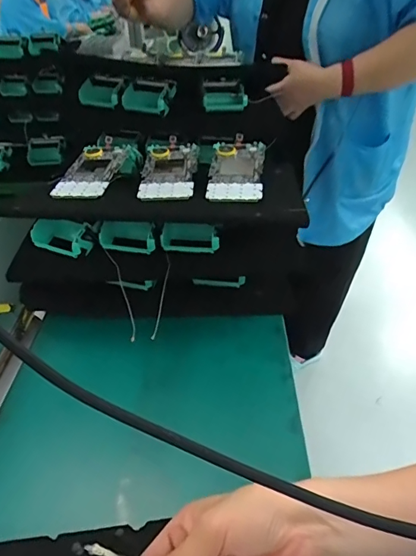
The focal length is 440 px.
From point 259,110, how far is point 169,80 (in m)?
0.182

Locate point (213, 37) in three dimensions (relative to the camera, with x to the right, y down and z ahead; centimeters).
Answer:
(2.0, -92.6, 170.8)

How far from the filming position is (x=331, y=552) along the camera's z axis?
0.272 m

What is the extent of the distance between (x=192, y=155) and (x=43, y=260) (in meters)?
0.235

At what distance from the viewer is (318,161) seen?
38.67 inches

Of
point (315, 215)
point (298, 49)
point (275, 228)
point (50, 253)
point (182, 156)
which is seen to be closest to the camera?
point (275, 228)

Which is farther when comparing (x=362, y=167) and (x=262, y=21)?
(x=362, y=167)

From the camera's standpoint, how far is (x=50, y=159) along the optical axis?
3.000 feet

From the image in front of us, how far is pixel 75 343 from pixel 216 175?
0.268 m

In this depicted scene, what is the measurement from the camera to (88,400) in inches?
7.72

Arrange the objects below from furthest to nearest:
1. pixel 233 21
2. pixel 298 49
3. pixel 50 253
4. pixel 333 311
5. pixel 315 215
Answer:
pixel 333 311 → pixel 315 215 → pixel 233 21 → pixel 298 49 → pixel 50 253

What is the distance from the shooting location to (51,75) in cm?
114.0

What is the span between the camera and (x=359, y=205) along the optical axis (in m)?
1.092

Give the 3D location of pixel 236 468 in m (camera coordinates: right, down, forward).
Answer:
(0.012, 0.080, 0.187)

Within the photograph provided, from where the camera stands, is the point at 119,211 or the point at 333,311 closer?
the point at 119,211

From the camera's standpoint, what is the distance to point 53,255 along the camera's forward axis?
52.9 cm

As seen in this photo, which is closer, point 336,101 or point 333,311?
point 336,101

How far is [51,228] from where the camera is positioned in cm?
56.1

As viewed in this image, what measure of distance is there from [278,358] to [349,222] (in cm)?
70.2

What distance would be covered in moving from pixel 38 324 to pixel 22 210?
5.98 inches

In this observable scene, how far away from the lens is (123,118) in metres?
0.710

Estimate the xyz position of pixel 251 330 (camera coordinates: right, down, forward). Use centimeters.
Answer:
(5.2, 6.2, 53.1)

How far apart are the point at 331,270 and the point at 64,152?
755 millimetres
